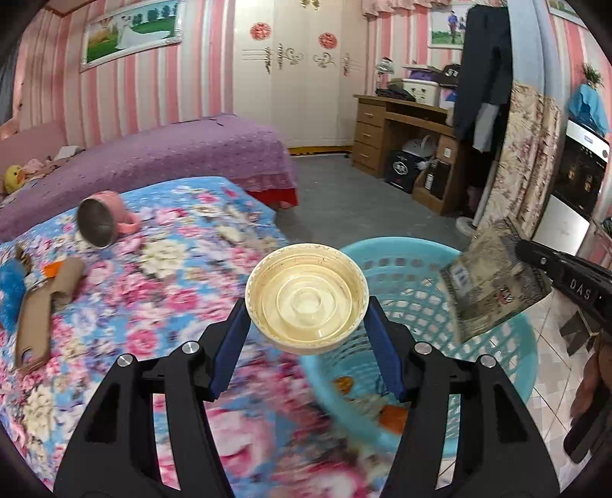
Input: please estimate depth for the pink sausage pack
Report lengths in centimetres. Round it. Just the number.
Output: Not in the image
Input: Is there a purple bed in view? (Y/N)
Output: Y
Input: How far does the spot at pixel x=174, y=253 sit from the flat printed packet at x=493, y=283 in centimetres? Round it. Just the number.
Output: 34
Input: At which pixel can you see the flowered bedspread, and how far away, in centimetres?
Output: x=153, y=268, 22 cm
